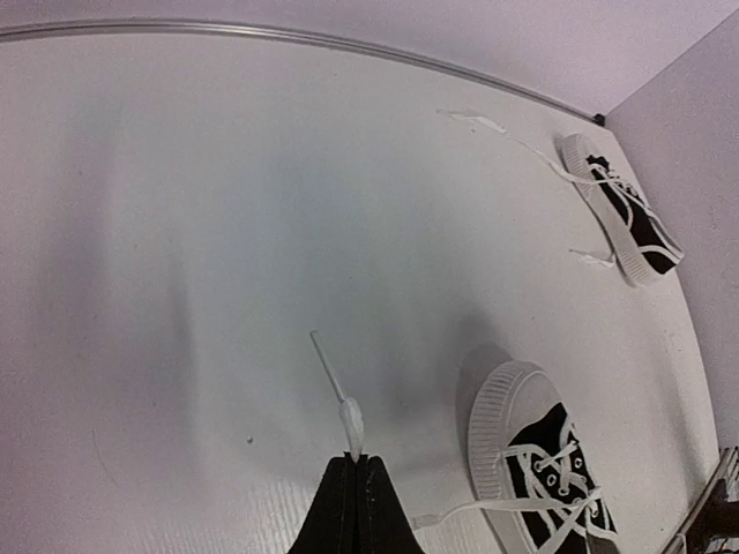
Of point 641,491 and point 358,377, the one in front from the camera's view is point 358,377.
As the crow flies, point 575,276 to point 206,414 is 40.8 cm.
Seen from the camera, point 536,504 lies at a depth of 22.8 cm.
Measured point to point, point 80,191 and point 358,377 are 24.0 cm apart.
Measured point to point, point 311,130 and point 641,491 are 55.3 cm apart.
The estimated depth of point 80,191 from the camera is 22.8 cm.
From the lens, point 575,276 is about 41.6 cm away.
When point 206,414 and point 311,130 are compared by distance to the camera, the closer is point 206,414.
